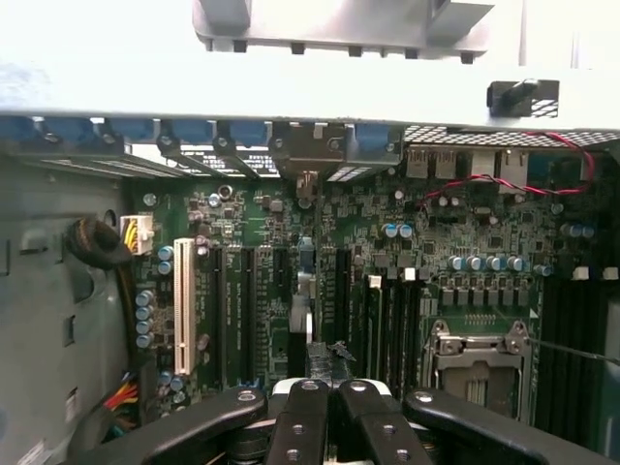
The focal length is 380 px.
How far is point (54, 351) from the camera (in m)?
0.179
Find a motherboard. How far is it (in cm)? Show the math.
Position in the image: (418, 276)
Endpoints: (136, 277), (543, 286)
Span in pixels = √((543 - 136)² + (286 - 277)²) = 407 px
Actual span ≈ 27.4 cm
Distance = focal length × actual span / span in pixels = 380 × 27.4 / 407 = 25.6 cm
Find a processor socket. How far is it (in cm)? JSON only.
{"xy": [485, 370], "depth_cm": 26.0}
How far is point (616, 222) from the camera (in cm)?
25.4
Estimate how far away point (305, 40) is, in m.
0.258
